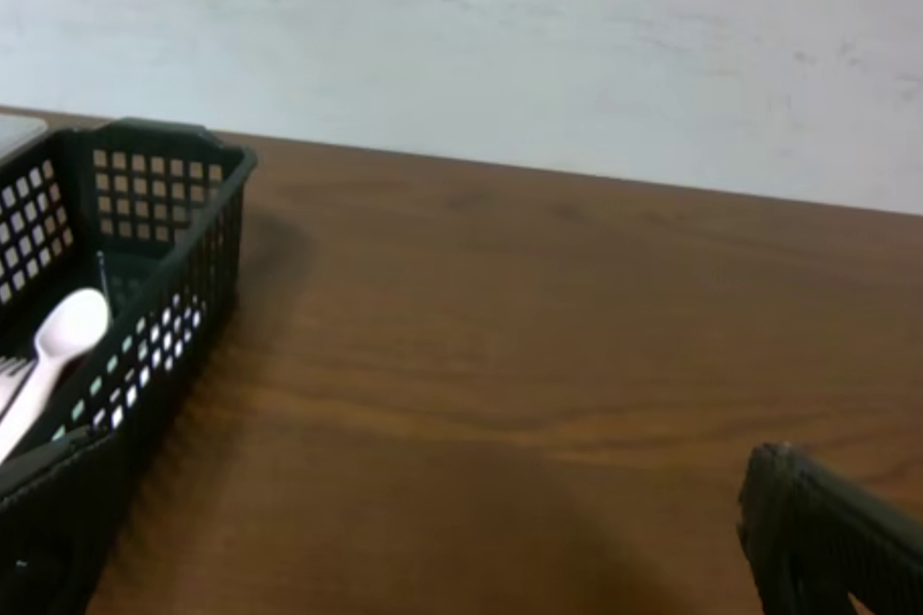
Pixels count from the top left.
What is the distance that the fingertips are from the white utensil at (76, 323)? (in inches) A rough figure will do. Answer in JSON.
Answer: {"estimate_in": 13}
